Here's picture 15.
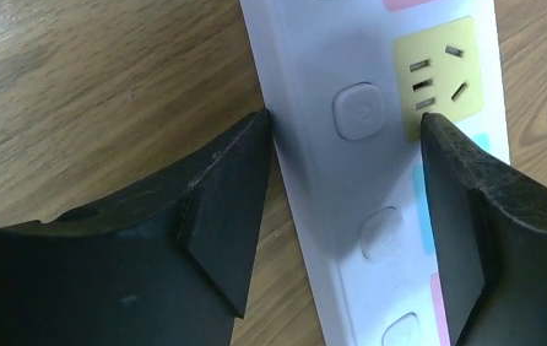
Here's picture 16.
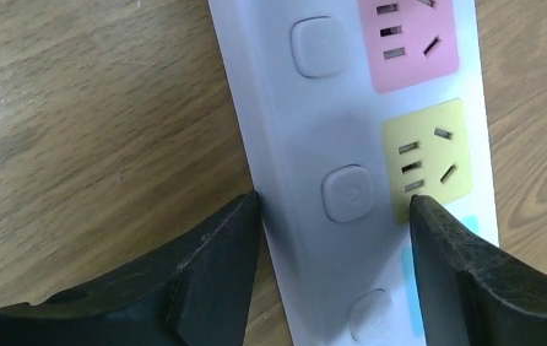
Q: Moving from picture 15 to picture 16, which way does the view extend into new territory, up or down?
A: up
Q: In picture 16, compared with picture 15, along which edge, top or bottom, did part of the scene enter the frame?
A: top
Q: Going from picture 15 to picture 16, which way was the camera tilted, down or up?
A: up
